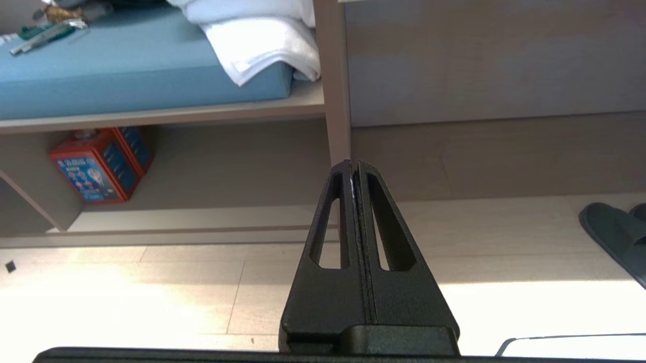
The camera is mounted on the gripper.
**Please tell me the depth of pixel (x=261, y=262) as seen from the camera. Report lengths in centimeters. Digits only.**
87.3

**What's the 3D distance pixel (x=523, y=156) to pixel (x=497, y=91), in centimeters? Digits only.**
24.4

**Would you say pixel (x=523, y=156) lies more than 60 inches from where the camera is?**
no

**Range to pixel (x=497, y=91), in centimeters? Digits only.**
112.2

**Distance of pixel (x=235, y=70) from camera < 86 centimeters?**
yes

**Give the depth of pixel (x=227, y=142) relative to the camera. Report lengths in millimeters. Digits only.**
1130

